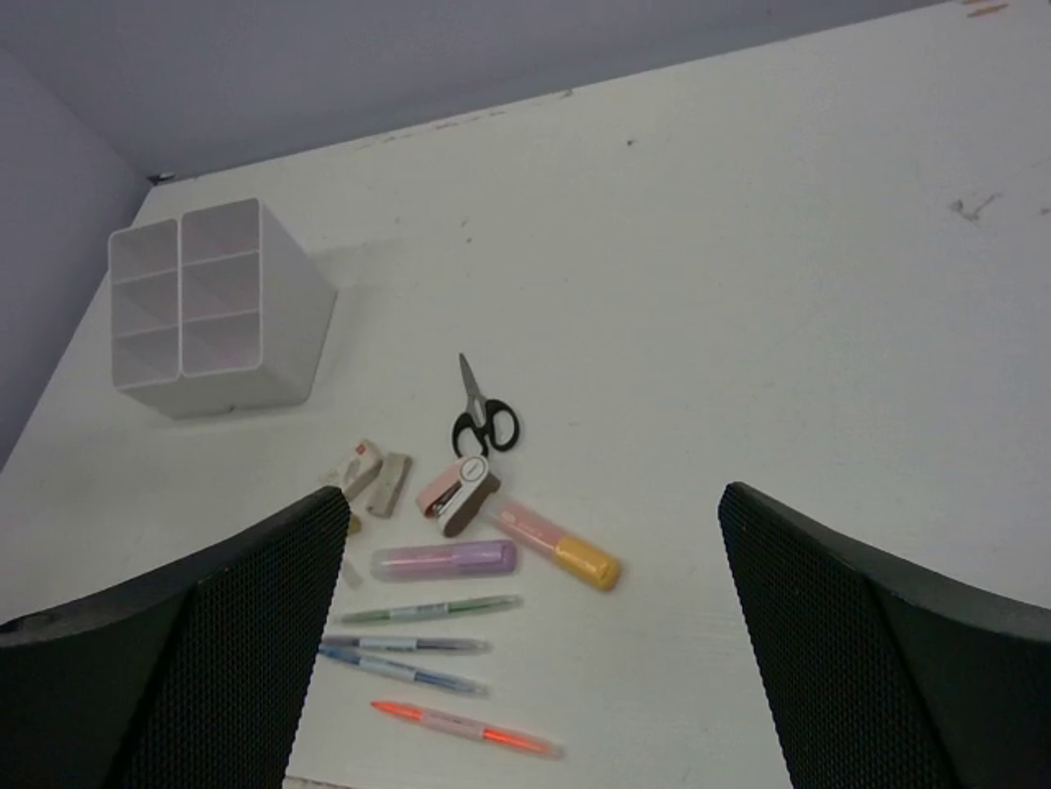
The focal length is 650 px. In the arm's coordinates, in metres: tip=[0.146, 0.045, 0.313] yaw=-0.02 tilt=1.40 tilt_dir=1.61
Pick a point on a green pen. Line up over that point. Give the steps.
Green pen: pixel (504, 600)
Spot straight below the gripper: (711, 660)
Gap right in the image ≈ -0.140 m
Gap up in the image ≈ 0.047 m
Image right, in the arm's axes = (cos(yaw), sin(yaw)) = (cos(-0.02), sin(-0.02)) = (1.000, -0.020)
Image up, in the arm's axes = (-sin(yaw), cos(yaw)) = (0.020, 1.000)
Move = gap right * image right + gap up * image up = -0.140 * (1.000, -0.020) + 0.047 * (0.020, 1.000) = (-0.139, 0.050) m
Goal = tip + move = (0.146, 0.045) + (-0.139, 0.050) = (0.007, 0.095) m
Distance to move = sqrt((-0.139)^2 + 0.050^2) = 0.148 m
Lined up to begin with (within 0.02 m)? 0.148 >= 0.02, so no
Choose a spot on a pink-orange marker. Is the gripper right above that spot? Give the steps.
Pink-orange marker: pixel (432, 719)
Spot straight below the gripper: (711, 660)
Gap right in the image ≈ -0.190 m
Gap up in the image ≈ -0.029 m
Image right, in the arm's axes = (cos(yaw), sin(yaw)) = (cos(-0.02), sin(-0.02)) = (1.000, -0.020)
Image up, in the arm's axes = (-sin(yaw), cos(yaw)) = (0.020, 1.000)
Move = gap right * image right + gap up * image up = -0.190 * (1.000, -0.020) + (-0.029) * (0.020, 1.000) = (-0.191, -0.025) m
Goal = tip + move = (0.146, 0.045) + (-0.191, -0.025) = (-0.045, 0.020) m
Distance to move = sqrt((-0.191)^2 + (-0.025)^2) = 0.193 m
Lined up (within 0.02 m)? 0.193 >= 0.02, so no
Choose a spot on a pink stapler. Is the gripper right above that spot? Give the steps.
Pink stapler: pixel (462, 493)
Spot straight below the gripper: (711, 660)
Gap right in the image ≈ -0.167 m
Gap up in the image ≈ 0.125 m
Image right, in the arm's axes = (cos(yaw), sin(yaw)) = (cos(-0.02), sin(-0.02)) = (1.000, -0.020)
Image up, in the arm's axes = (-sin(yaw), cos(yaw)) = (0.020, 1.000)
Move = gap right * image right + gap up * image up = -0.167 * (1.000, -0.020) + 0.125 * (0.020, 1.000) = (-0.165, 0.128) m
Goal = tip + move = (0.146, 0.045) + (-0.165, 0.128) = (-0.019, 0.173) m
Distance to move = sqrt((-0.165)^2 + 0.128^2) = 0.209 m
Lined up (within 0.02 m)? 0.209 >= 0.02, so no
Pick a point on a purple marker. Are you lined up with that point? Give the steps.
Purple marker: pixel (490, 558)
Spot straight below the gripper: (711, 660)
Gap right in the image ≈ -0.146 m
Gap up in the image ≈ 0.075 m
Image right, in the arm's axes = (cos(yaw), sin(yaw)) = (cos(-0.02), sin(-0.02)) = (1.000, -0.020)
Image up, in the arm's axes = (-sin(yaw), cos(yaw)) = (0.020, 1.000)
Move = gap right * image right + gap up * image up = -0.146 * (1.000, -0.020) + 0.075 * (0.020, 1.000) = (-0.144, 0.078) m
Goal = tip + move = (0.146, 0.045) + (-0.144, 0.078) = (0.002, 0.123) m
Distance to move = sqrt((-0.144)^2 + 0.078^2) = 0.164 m
Lined up (within 0.02 m)? 0.164 >= 0.02, so no
